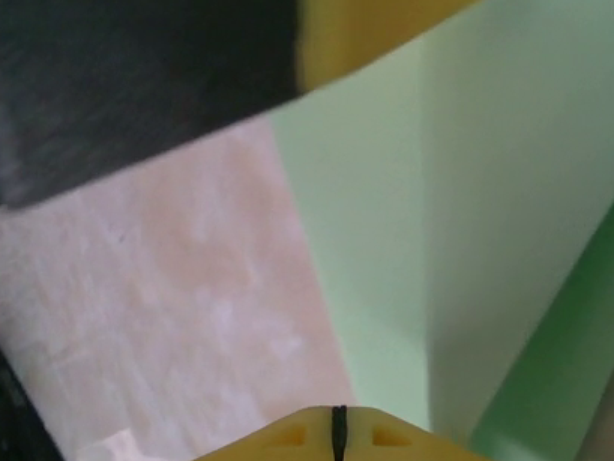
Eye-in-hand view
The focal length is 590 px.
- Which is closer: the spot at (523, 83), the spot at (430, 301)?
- The spot at (523, 83)
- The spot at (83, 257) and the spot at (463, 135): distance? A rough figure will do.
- About 8in
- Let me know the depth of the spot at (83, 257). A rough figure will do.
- About 10in
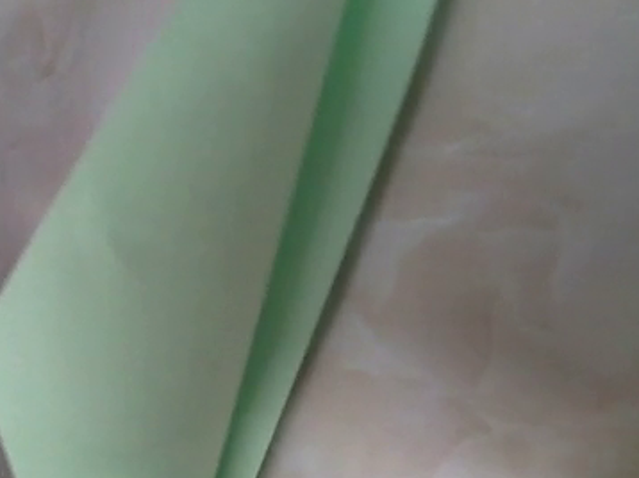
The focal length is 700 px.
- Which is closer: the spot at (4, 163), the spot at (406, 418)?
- The spot at (406, 418)
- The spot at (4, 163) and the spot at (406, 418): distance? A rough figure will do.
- About 6in
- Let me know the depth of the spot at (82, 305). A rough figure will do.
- About 4in
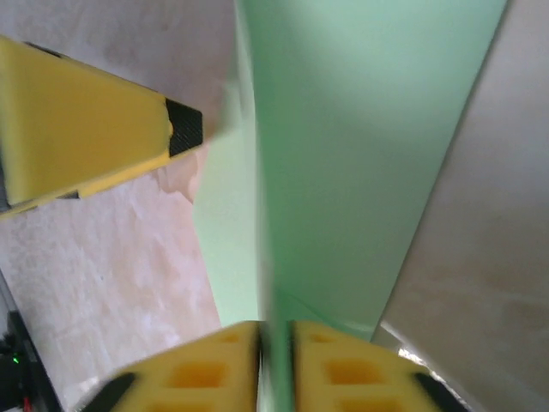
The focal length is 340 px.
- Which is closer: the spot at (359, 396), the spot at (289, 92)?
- The spot at (359, 396)
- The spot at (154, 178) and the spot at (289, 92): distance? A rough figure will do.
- About 4in
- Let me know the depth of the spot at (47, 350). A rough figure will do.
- About 14in
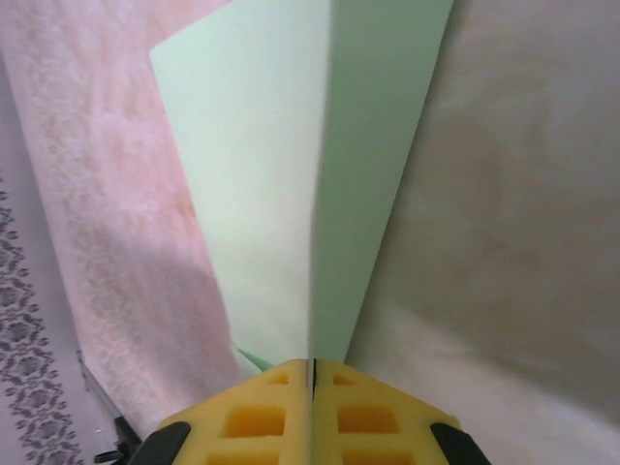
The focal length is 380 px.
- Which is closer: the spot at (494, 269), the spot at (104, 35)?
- The spot at (494, 269)
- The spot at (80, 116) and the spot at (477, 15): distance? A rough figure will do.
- About 13in
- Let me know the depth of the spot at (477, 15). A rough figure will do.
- About 3in
